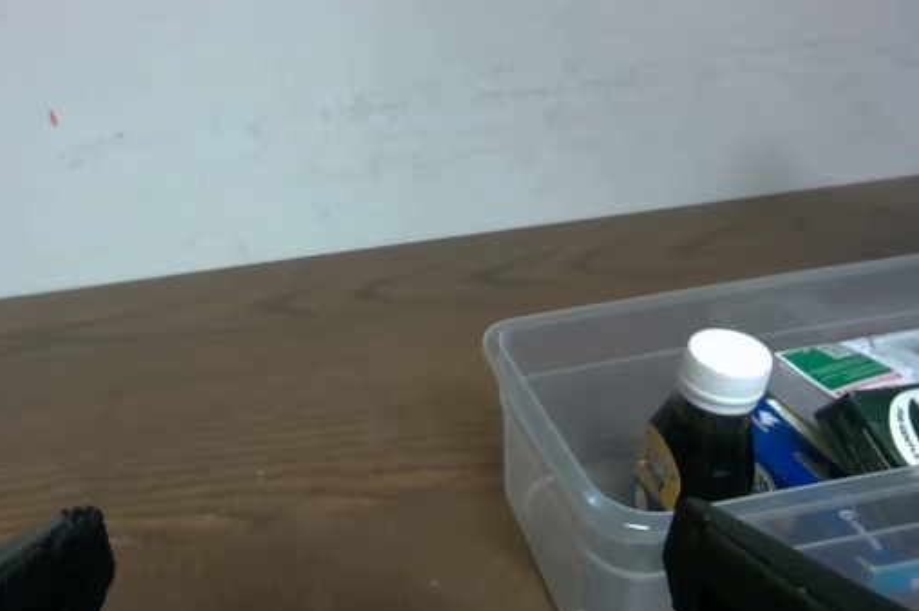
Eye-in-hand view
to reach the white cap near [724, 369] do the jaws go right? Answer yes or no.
yes

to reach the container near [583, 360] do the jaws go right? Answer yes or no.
yes

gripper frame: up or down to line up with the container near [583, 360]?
down

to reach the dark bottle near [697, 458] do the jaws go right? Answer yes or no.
yes

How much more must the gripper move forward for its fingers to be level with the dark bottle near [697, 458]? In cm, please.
11.2

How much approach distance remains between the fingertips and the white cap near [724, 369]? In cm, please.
11.3

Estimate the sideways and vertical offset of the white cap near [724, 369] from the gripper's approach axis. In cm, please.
right: 12.8, down: 3.5

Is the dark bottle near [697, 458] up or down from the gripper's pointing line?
down

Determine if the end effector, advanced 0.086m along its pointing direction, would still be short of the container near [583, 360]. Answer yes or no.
yes

